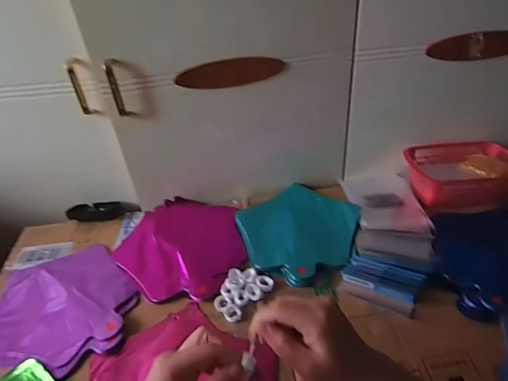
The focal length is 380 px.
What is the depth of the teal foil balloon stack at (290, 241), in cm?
72.4
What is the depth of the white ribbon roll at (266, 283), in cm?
62.9
